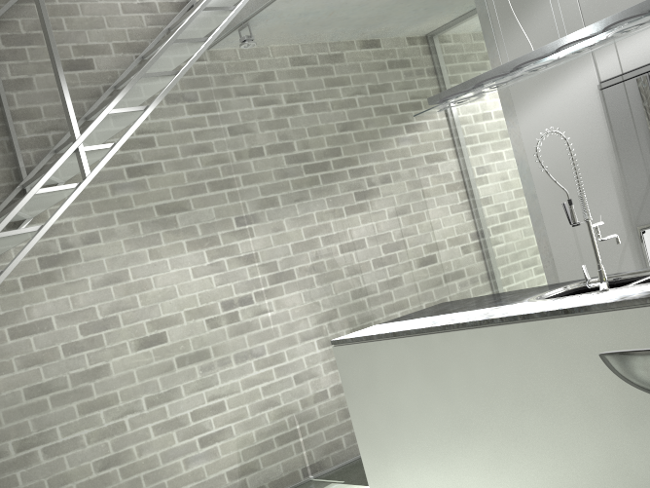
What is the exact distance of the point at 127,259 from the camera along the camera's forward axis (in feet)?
17.4

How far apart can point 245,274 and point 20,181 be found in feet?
5.13

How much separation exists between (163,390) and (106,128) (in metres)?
1.64

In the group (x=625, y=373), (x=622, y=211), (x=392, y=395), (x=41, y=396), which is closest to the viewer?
(x=625, y=373)

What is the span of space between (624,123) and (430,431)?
7.47ft

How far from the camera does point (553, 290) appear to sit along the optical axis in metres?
4.24

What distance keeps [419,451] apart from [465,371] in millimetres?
608

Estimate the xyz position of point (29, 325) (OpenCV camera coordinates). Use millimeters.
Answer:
(-1675, 464, 4880)

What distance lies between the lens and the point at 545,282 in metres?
6.72

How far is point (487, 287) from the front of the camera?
713 cm

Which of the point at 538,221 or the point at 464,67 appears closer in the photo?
the point at 538,221

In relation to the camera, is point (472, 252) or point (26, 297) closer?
point (26, 297)

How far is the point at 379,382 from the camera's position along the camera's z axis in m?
4.47

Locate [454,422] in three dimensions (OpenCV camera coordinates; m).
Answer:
(0.62, 0.85, 4.09)

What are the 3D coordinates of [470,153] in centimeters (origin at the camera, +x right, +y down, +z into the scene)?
(118, -73, 706)

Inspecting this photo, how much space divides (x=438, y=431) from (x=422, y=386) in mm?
230

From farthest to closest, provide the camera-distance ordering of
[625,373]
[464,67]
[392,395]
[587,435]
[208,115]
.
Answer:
1. [464,67]
2. [208,115]
3. [392,395]
4. [587,435]
5. [625,373]

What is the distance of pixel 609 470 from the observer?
344 cm

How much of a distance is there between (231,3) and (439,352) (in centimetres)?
268

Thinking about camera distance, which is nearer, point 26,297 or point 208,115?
point 26,297

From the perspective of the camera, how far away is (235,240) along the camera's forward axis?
5781 mm

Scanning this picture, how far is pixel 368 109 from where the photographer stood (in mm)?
6683

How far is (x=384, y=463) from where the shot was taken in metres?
4.57
